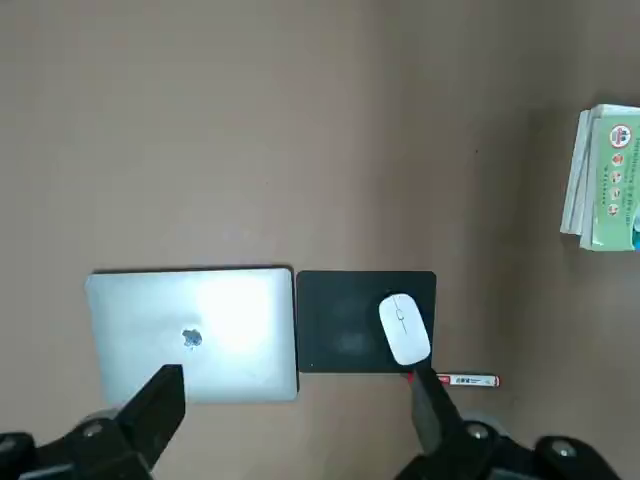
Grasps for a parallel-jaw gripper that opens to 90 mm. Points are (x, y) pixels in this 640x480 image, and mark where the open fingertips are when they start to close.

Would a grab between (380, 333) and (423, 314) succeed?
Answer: Yes

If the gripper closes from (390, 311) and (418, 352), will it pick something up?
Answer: No

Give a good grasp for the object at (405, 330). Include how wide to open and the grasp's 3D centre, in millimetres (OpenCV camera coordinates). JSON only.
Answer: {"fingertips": [[378, 334], [427, 317]], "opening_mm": 77, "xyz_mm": [122, 121, 584]}

